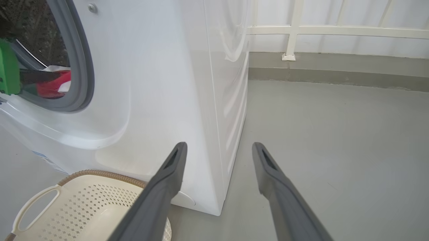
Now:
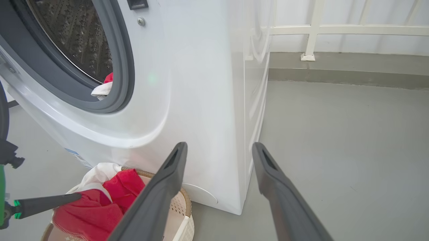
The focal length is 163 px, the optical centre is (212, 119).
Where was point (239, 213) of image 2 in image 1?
[218, 214]
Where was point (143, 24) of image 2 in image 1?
[95, 11]
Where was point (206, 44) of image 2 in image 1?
[161, 31]
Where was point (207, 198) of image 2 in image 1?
[183, 200]
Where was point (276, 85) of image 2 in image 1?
[258, 84]
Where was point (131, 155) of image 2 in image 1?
[100, 156]
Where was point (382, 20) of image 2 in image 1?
[359, 21]
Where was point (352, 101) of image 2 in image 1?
[330, 100]
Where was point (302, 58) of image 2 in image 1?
[283, 58]
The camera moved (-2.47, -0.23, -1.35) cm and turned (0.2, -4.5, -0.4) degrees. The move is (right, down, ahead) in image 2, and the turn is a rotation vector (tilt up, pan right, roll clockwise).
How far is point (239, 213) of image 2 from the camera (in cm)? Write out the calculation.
Match in image 1: (218, 214)
Lens distortion: small
With the camera's turn undone = (218, 214) rotated by (-0.2, 4.5, 0.4) degrees = (230, 215)
Disparity in x = 230 − 239 = -9 px, too small to triangulate
Depth ≈ 37.3 cm
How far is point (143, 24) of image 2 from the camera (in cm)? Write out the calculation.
Match in image 1: (95, 11)
Lens distortion: too large to triangulate
Depth ≈ 16.9 cm
